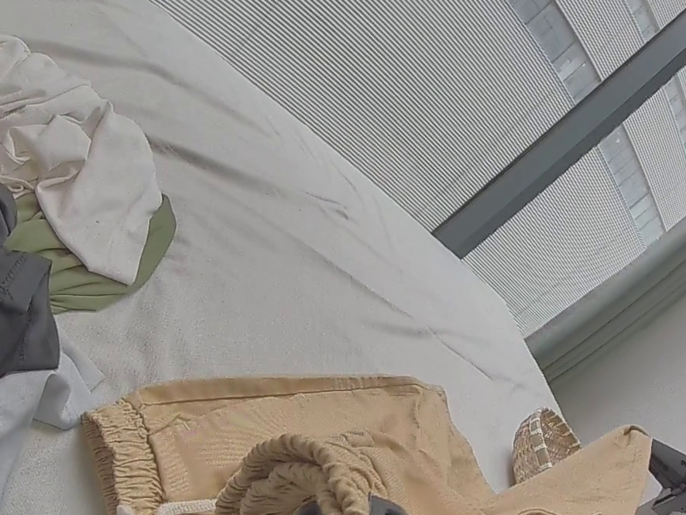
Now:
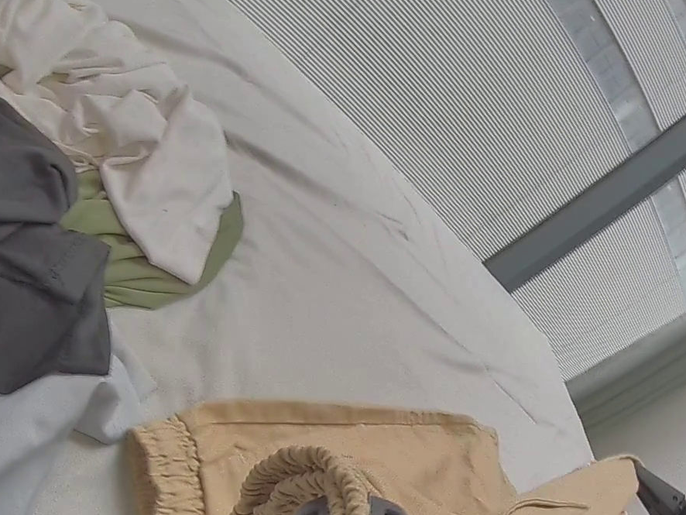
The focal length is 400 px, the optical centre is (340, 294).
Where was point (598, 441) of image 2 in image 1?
[563, 392]
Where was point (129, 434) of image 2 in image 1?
[84, 418]
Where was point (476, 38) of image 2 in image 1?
[401, 14]
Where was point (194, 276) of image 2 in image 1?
[130, 277]
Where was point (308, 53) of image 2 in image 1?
[237, 46]
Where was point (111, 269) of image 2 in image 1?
[54, 280]
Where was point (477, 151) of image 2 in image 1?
[413, 124]
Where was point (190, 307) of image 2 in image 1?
[130, 304]
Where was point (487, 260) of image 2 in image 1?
[436, 229]
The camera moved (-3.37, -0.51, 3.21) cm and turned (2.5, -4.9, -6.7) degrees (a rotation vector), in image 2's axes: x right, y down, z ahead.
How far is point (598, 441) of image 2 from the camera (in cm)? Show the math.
Match in image 1: (563, 392)
Lens distortion: too large to triangulate
Depth ≈ 171.4 cm
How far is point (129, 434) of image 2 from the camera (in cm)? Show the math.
Match in image 1: (84, 418)
Lens distortion: too large to triangulate
Depth ≈ 18.1 cm
